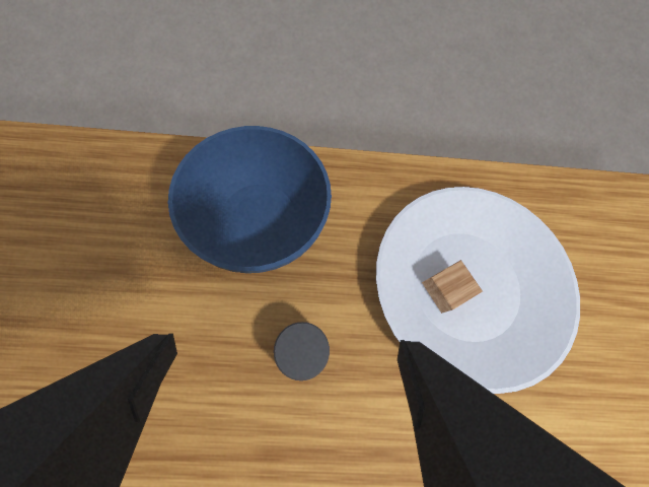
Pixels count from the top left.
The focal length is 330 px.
Q1. whether the cylinder seen at [301, 351] is farther from the viewer than the bowl seen at [249, 199]
A. No
B. Yes
A1. A

Q2. Let me check the distance from the cylinder seen at [301, 351] to the plate seen at [508, 273].
A. 12.6 cm
B. 18.3 cm
C. 26.6 cm
D. 38.7 cm
A2. B

Q3. Give the depth of the plate seen at [508, 273] relative to the camera.
A. 78.3 cm
B. 39.1 cm
C. 55.3 cm
D. 27.6 cm
A3. D

Q4. Compute the depth of the block seen at [451, 287] in camera coordinates.
A. 24.6 cm
B. 12.0 cm
C. 50.4 cm
D. 5.9 cm
A4. A

